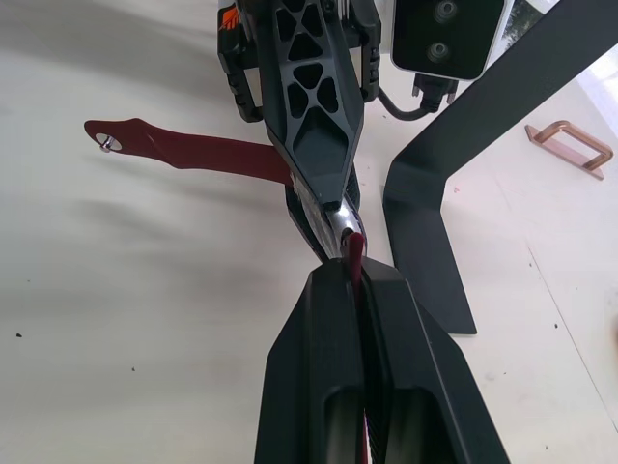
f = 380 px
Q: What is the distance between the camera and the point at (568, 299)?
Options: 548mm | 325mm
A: 325mm
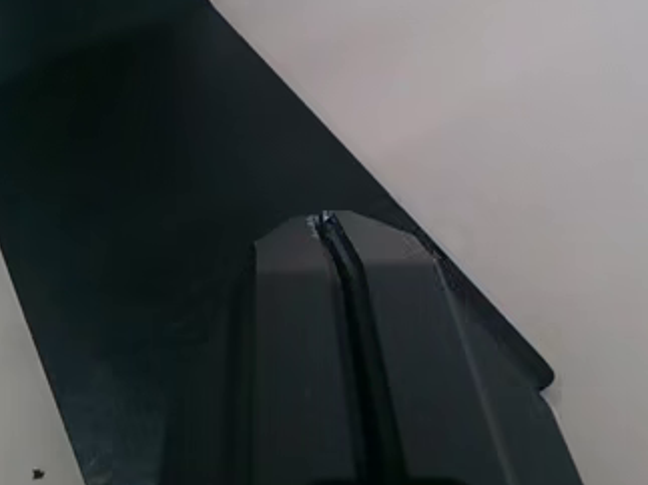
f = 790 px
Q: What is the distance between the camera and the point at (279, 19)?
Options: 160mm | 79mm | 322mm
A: 160mm
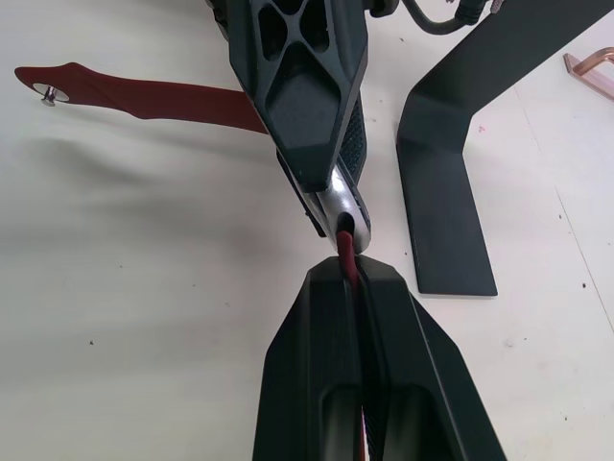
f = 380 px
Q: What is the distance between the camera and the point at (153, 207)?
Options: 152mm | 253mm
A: 152mm
